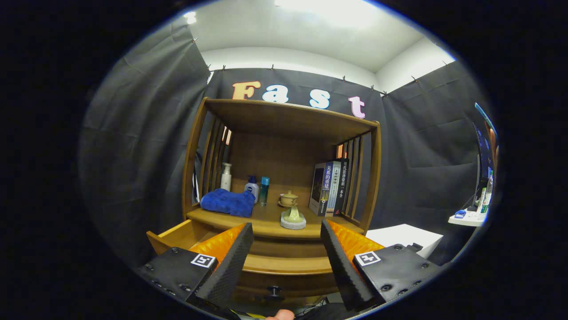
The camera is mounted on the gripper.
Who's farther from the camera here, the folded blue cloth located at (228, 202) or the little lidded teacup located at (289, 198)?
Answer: the little lidded teacup
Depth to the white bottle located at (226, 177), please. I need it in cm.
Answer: about 61 cm
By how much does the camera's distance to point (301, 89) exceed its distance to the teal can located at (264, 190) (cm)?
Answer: about 62 cm
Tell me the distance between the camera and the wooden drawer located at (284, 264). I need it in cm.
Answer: about 30 cm
